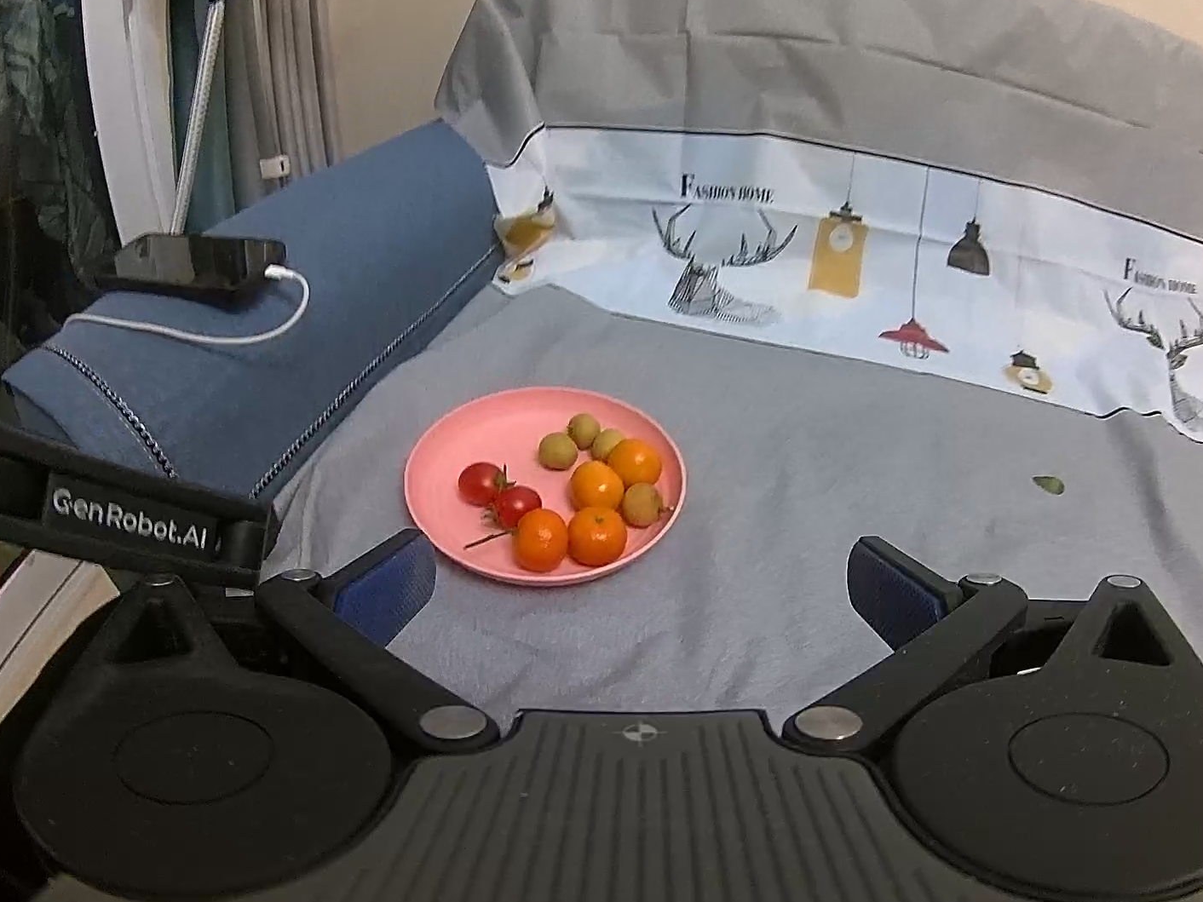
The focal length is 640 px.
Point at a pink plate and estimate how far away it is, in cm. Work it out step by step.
Location: (503, 427)
Edge pixels: (405, 491), (685, 482)
Apparent span = sqrt((685 - 405)^2 + (491 - 482)^2) = 280 px
Actual span: about 19.7 cm
Distance from the camera = focal length * actual span / apparent span = 640 * 19.7 / 280 = 45.0 cm
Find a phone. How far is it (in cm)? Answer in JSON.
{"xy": [187, 265], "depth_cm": 37.2}
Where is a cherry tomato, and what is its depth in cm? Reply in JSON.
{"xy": [513, 503], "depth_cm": 40.9}
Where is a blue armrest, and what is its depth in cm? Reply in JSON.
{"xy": [390, 238], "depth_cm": 54.1}
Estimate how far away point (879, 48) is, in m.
0.645
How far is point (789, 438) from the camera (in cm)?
52.6
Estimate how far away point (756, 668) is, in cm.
34.2
